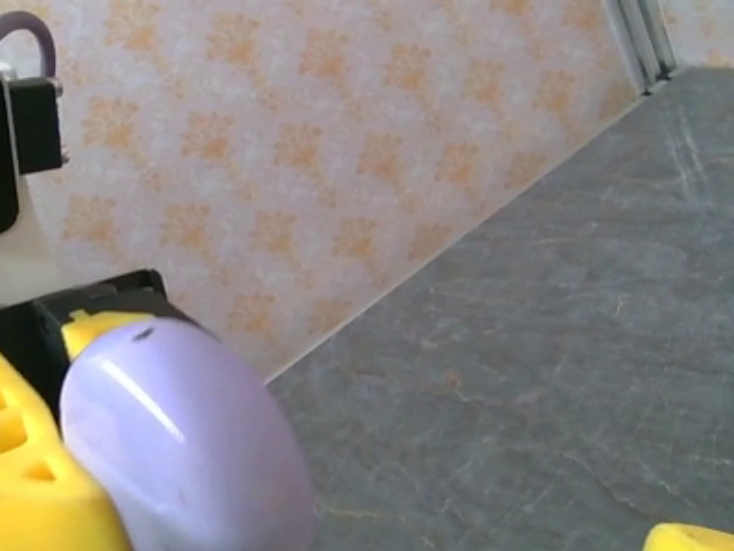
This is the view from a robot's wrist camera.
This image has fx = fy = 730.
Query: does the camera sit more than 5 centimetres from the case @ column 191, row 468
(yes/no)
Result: yes
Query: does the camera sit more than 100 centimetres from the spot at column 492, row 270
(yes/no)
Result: no
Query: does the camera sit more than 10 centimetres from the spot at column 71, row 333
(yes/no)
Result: yes
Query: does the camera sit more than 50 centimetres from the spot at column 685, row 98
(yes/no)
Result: yes
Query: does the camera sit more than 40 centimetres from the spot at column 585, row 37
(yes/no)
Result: yes
